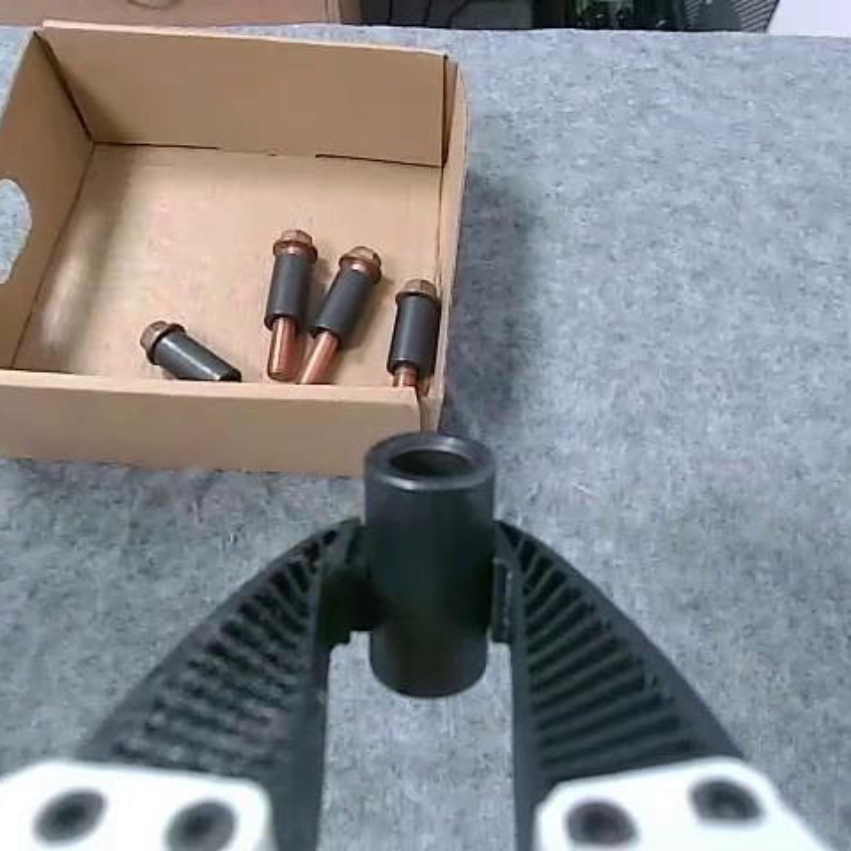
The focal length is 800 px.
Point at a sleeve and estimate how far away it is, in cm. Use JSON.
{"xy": [428, 532], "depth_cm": 12.2}
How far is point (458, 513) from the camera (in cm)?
12.3
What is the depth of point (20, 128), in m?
0.35
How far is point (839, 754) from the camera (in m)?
0.28
